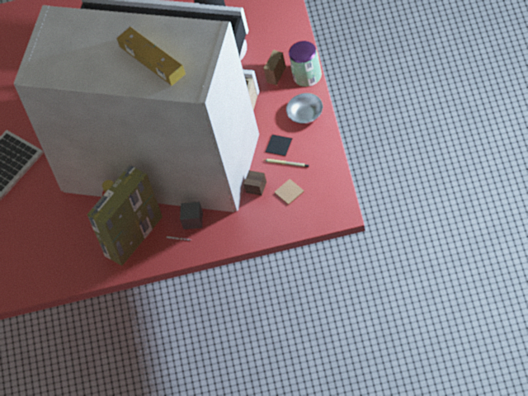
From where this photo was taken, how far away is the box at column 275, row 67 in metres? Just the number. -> 4.55
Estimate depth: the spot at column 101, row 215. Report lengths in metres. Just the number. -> 4.21
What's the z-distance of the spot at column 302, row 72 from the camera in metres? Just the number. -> 4.52
